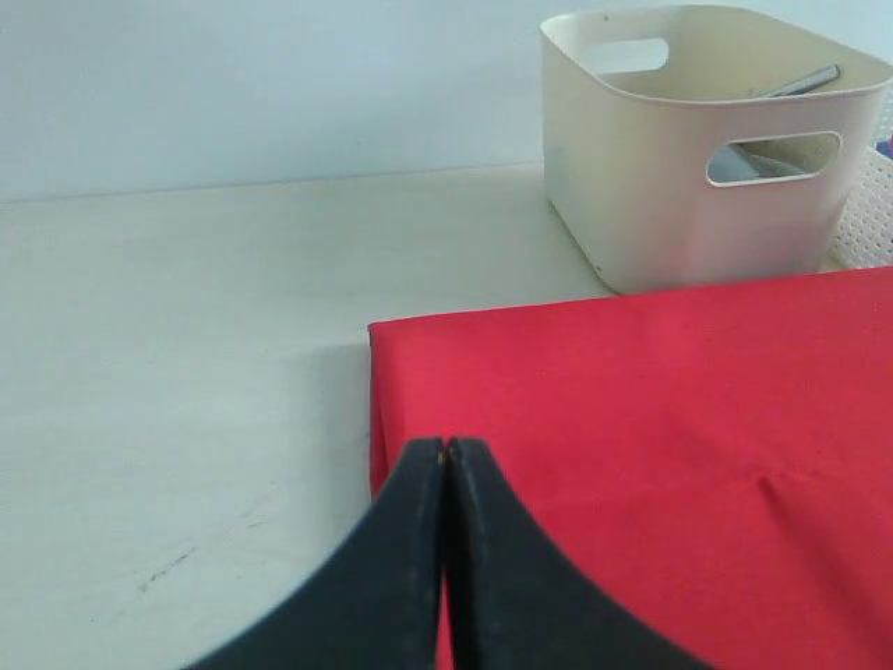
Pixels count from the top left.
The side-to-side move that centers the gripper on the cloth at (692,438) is 126 millimetres right.
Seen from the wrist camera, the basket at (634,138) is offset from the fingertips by 111 millimetres right.
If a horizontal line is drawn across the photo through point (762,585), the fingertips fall above it.
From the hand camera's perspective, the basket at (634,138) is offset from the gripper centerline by 20 millimetres up.
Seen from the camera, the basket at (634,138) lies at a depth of 407 millimetres.
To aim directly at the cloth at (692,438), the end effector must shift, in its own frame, down.
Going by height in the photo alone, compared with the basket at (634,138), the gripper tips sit lower.
